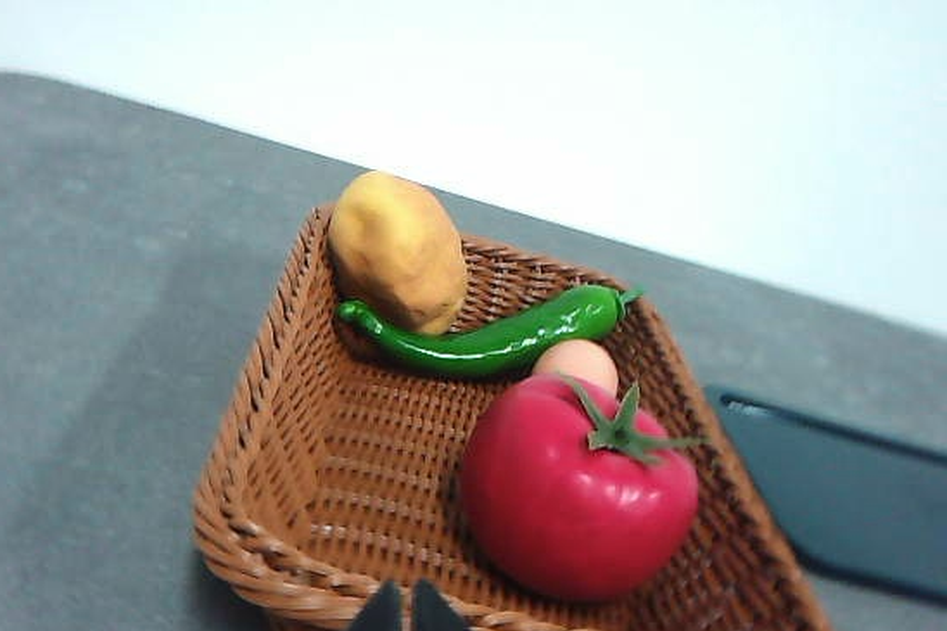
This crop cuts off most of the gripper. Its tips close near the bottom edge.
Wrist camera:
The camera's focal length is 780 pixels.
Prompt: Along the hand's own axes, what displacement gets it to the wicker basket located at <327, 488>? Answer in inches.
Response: left: 1.3 in / down: 2.6 in / forward: 6.9 in

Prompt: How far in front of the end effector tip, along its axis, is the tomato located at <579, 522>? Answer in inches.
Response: about 4.9 in

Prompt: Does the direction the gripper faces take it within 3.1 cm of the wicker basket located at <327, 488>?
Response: no

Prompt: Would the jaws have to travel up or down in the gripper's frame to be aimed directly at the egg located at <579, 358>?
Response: down

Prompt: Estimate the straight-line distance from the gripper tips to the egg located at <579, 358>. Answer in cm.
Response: about 27.7 cm

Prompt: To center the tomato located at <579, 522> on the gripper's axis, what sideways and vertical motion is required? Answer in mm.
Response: right: 56 mm / down: 53 mm

